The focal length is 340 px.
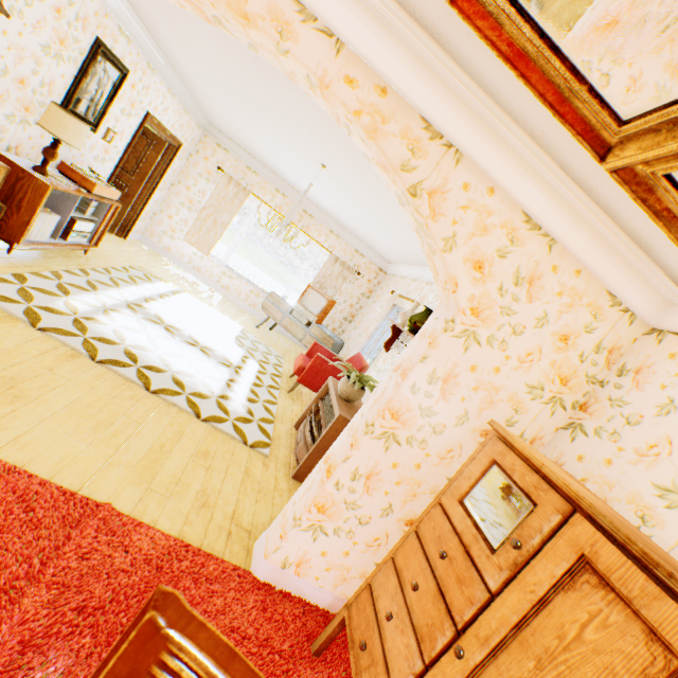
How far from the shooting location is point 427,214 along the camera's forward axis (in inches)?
75.4

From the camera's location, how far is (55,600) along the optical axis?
5.28 ft

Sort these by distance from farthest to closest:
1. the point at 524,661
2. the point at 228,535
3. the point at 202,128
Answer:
the point at 202,128, the point at 228,535, the point at 524,661

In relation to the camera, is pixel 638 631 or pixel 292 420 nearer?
pixel 638 631

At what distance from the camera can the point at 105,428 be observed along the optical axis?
8.81 feet

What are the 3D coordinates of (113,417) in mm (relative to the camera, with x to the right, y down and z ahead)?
(-1885, 661, 2838)

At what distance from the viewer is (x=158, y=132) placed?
6.38 meters

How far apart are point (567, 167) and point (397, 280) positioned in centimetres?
602

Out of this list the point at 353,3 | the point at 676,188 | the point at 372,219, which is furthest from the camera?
the point at 372,219

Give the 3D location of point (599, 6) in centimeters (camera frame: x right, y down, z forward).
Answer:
(82, -105, 107)

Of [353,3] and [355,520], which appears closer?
[353,3]

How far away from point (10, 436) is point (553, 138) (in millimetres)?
3578

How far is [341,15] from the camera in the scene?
1608mm

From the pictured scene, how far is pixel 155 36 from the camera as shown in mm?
4531

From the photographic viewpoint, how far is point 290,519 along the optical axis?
235 centimetres

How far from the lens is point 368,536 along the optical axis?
7.88 feet

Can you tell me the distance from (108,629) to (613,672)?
6.75 ft

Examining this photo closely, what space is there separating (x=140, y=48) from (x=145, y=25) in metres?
0.34

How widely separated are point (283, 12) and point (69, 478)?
2.90 meters

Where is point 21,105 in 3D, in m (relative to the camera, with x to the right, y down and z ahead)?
(-3.48, -2.56, 3.72)

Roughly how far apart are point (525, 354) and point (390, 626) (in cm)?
173

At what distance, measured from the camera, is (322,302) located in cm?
767

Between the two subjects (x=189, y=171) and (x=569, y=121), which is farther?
(x=189, y=171)
